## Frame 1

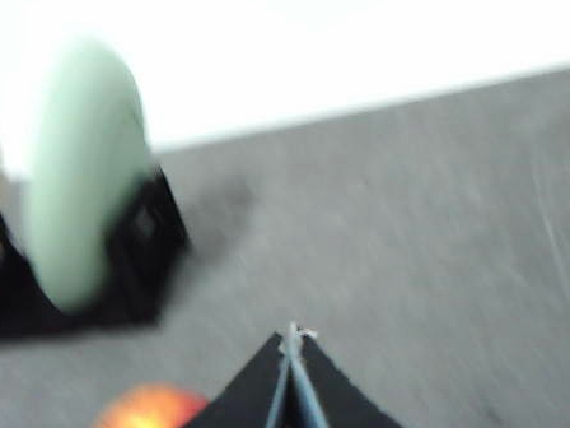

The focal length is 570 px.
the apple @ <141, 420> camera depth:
10.6in
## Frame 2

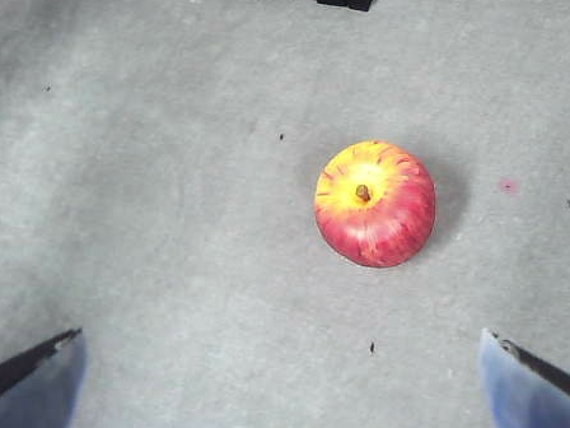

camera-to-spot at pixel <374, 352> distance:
13.7in
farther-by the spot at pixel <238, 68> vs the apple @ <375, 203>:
5.1in
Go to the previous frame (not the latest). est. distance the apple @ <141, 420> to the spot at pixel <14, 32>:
25.0in
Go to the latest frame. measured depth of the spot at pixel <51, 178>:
17.9in
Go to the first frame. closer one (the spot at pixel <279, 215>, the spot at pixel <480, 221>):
the spot at pixel <480, 221>
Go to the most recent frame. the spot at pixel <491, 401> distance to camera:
4.9in
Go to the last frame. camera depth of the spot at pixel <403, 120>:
15.7in
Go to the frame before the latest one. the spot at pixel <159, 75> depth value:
29.6in
